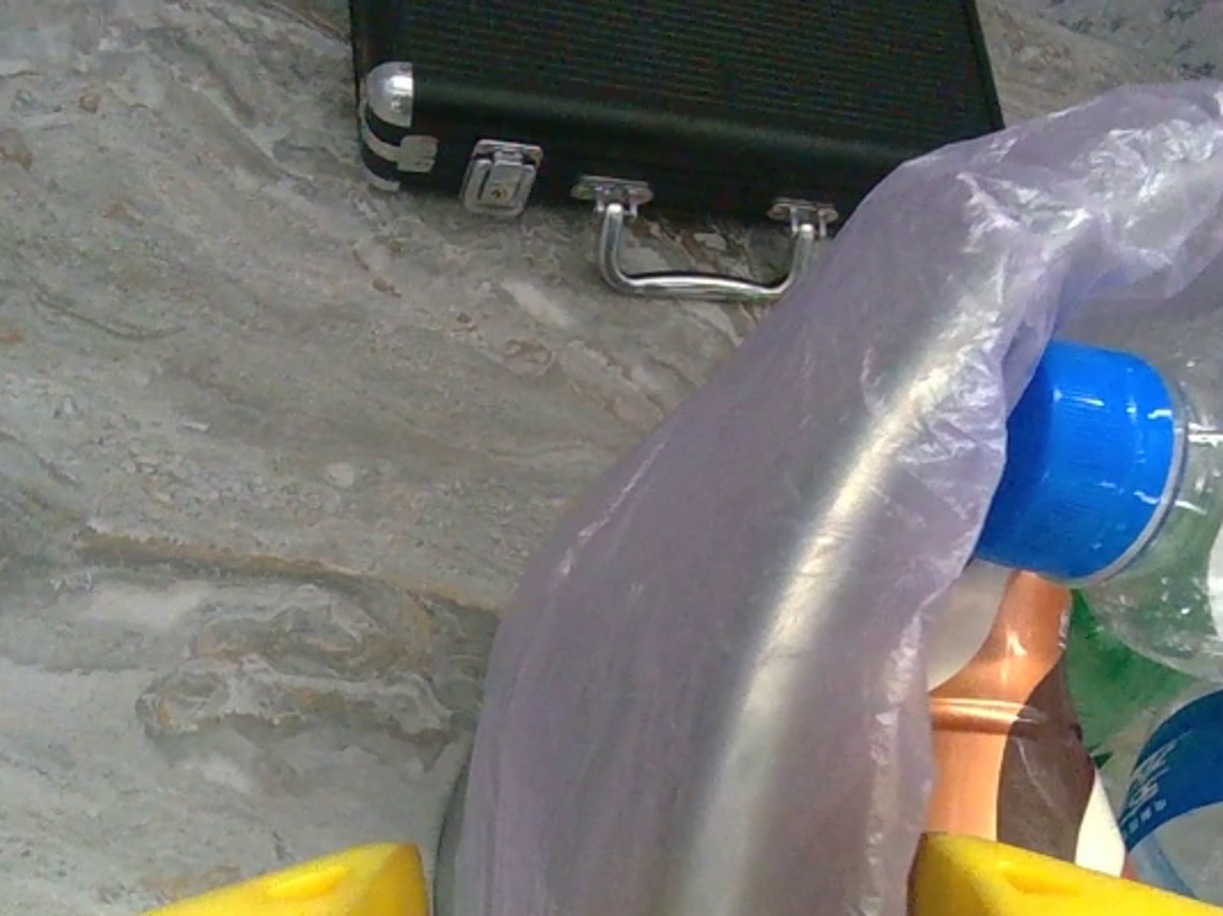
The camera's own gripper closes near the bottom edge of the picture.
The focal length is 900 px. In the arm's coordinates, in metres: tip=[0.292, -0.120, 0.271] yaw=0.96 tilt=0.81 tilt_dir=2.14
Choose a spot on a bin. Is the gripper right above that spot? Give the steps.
Bin: pixel (793, 619)
Where the gripper would land: (667, 889)
Error right in the picture ≈ 0.000 m
Error up in the picture ≈ 0.022 m
Picture right, in the arm's axes = (cos(yaw), sin(yaw)) = (cos(0.96), sin(0.96)) = (0.574, 0.819)
Picture up, in the arm's axes = (-sin(yaw), cos(yaw)) = (-0.819, 0.574)
Move = error right × picture right + error up × picture up = 0.000 × (0.574, 0.819) + 0.022 × (-0.819, 0.574) = (-0.018, 0.013) m
Target = tip + move = (0.292, -0.120) + (-0.018, 0.013) = (0.274, -0.107) m
Length of the move = √((-0.018)² + 0.013²) = 0.022 m
Lined up (within 0.02 m)? 0.022 ≥ 0.02, so no
